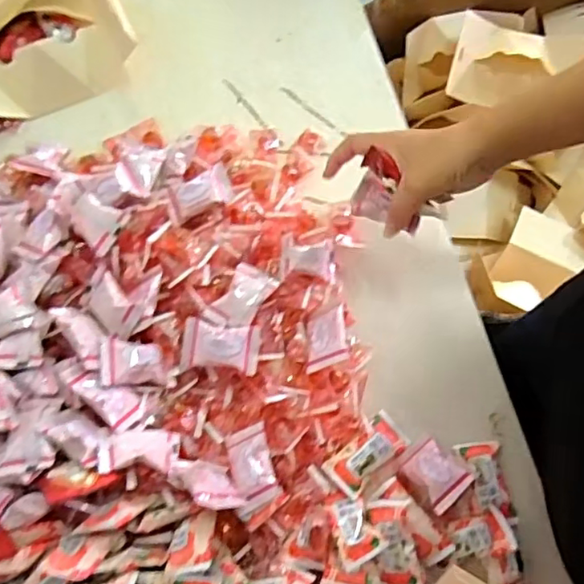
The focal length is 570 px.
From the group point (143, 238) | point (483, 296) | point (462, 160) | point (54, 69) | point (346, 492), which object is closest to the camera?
point (462, 160)

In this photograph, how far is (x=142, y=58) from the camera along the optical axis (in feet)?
2.03

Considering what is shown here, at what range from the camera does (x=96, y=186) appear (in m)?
0.55

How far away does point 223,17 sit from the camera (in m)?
0.65

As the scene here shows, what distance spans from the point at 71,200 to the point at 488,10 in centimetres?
74.6

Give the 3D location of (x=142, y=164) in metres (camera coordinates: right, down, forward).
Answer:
(-0.141, -0.119, 0.566)

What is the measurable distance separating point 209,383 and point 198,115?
0.924 feet

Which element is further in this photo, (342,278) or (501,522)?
(342,278)

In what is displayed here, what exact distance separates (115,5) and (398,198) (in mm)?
386

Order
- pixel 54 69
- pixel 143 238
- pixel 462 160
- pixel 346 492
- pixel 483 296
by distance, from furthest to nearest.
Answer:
pixel 483 296
pixel 54 69
pixel 143 238
pixel 346 492
pixel 462 160

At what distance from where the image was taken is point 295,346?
0.52 meters

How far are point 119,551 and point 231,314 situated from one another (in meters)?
0.21

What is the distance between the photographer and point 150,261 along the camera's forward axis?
0.54m

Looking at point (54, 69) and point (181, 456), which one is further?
point (54, 69)

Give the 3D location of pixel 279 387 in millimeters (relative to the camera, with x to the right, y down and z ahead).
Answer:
(-9, 86, 498)

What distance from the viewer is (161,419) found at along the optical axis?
48.8 cm

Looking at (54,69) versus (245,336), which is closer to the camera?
(245,336)

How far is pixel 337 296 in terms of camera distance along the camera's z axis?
534mm

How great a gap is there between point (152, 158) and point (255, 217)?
116 millimetres

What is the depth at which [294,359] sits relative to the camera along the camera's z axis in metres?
0.52

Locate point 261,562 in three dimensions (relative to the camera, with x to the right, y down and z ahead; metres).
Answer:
(-0.024, 0.221, 0.452)

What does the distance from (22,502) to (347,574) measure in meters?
0.26

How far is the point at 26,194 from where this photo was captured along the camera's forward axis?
1.947ft
